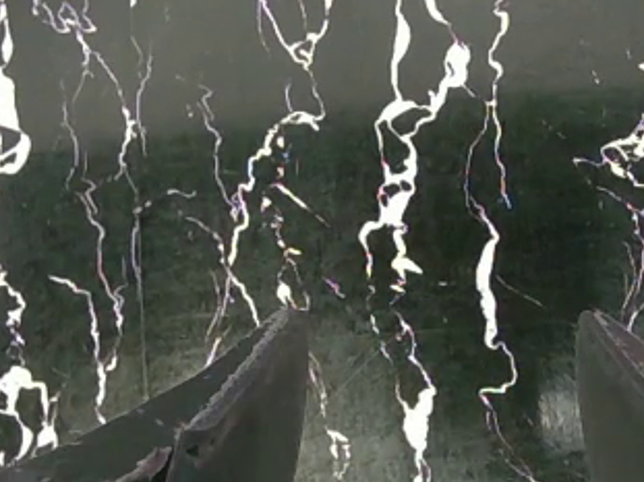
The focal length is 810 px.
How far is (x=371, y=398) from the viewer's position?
36.8 centimetres

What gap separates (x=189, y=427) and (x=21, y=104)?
352mm

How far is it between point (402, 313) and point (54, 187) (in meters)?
0.177

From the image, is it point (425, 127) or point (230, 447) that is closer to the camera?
point (230, 447)

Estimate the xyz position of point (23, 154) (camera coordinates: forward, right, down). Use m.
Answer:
(0.412, -0.140, -0.042)

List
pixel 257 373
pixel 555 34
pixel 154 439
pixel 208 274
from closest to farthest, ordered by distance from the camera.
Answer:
pixel 154 439 → pixel 257 373 → pixel 555 34 → pixel 208 274

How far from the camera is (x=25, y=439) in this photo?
0.403m

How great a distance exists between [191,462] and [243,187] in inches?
11.89

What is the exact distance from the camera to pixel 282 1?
38.8cm

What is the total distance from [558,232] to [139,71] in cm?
21.1

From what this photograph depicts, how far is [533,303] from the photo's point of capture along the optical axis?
1.163ft

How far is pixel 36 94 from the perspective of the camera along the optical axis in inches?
16.22

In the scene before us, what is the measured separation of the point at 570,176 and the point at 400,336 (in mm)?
105

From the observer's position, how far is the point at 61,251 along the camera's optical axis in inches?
15.94

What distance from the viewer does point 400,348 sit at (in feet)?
1.203

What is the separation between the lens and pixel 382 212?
0.372 m

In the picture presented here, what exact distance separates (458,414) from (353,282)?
7.6cm

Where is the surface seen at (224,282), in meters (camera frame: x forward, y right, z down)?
(0.386, -0.043, 0.019)

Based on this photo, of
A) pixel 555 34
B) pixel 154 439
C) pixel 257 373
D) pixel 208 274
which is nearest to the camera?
pixel 154 439

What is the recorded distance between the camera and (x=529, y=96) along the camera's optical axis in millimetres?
360

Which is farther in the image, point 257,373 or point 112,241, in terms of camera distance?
point 112,241

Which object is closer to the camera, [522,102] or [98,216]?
[522,102]

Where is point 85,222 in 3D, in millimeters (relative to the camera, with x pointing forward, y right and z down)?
(403, -109, -9)
